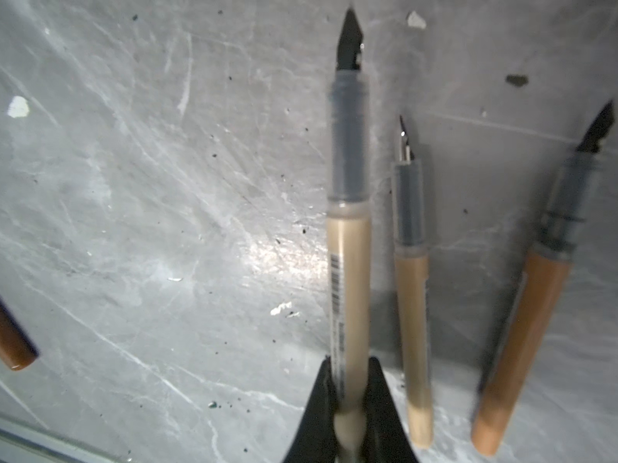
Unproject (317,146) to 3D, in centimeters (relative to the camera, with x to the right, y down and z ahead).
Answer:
(0.4, -2.9, 9.5)

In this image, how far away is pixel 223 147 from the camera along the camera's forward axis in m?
0.108

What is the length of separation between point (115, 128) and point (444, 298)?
0.151 meters

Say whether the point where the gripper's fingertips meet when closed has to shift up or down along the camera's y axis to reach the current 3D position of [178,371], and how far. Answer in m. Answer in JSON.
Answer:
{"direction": "down", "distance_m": 0.021}

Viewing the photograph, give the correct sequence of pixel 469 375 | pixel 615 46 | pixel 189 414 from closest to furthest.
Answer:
pixel 615 46, pixel 469 375, pixel 189 414

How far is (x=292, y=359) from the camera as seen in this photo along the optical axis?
124mm

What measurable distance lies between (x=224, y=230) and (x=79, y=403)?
15.5 centimetres

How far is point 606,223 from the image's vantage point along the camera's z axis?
7.0 cm

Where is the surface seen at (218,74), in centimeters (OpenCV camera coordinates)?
(-3.3, -5.5, 10.1)

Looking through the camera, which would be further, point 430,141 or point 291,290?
point 291,290

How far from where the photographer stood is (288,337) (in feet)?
0.399

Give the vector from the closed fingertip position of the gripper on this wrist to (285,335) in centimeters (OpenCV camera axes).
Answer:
(-2.3, -0.4, 2.7)

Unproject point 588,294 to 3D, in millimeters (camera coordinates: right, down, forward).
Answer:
(96, 21, 76)

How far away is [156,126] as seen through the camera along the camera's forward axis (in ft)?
0.382

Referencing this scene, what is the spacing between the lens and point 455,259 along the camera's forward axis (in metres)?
0.089

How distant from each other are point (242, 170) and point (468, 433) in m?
0.140

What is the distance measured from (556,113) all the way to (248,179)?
10.8cm

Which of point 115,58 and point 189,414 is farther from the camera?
point 189,414

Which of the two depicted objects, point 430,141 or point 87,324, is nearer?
point 430,141

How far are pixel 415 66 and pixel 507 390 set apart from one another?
11.2 centimetres

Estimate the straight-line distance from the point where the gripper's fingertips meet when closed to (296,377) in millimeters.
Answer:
40

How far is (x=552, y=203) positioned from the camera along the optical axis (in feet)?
0.241

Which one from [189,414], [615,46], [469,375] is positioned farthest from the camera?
[189,414]

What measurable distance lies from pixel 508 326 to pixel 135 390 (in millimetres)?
192

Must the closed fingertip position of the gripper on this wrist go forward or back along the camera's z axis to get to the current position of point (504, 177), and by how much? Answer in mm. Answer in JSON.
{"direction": "back", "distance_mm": 18}

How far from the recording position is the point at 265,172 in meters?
0.105

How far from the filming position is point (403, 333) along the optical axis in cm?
9.7
